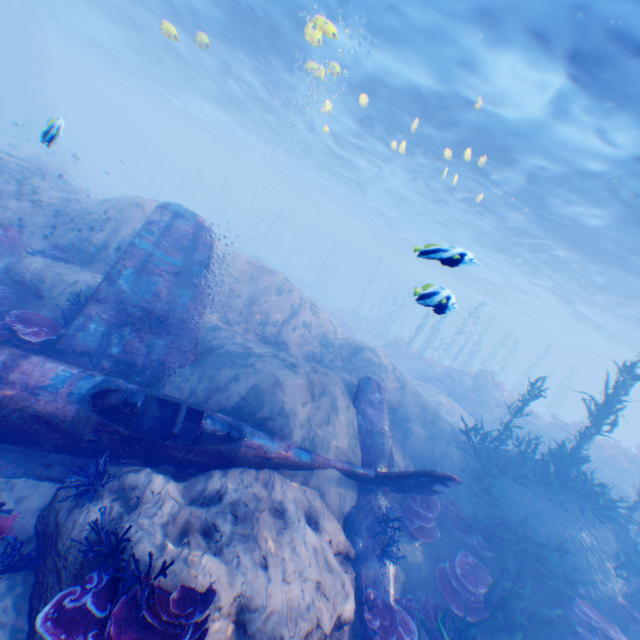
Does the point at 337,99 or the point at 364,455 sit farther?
the point at 337,99

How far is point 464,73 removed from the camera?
11312mm

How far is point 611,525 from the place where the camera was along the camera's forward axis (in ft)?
34.4

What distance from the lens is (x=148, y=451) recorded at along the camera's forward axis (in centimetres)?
552

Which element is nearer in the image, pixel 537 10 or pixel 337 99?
pixel 537 10

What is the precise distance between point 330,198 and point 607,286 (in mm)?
33531

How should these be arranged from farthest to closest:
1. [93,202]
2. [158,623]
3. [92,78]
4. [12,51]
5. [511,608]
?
[92,78] → [12,51] → [93,202] → [511,608] → [158,623]

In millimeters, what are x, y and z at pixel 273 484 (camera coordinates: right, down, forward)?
(-873, 3088, 6008)

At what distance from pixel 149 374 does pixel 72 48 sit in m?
60.1

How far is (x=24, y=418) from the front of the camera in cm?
488

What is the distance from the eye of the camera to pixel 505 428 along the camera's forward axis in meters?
10.6

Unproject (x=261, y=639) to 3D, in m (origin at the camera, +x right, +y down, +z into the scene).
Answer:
(-0.68, 3.74, 3.75)

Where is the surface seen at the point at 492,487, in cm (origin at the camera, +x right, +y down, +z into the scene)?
(516, 501, 957)

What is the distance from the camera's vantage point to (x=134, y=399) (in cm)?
515

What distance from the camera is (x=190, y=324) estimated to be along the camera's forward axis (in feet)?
26.9

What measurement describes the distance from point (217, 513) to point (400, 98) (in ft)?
56.4

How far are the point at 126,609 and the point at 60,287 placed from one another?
7.72m

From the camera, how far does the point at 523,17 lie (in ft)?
27.8

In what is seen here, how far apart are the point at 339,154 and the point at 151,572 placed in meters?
28.2

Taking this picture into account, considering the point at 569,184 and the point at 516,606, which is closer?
the point at 516,606

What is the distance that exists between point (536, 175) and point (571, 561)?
14.8 metres

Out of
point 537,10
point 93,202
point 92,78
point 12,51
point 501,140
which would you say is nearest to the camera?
point 537,10

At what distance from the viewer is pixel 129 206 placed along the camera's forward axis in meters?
11.8
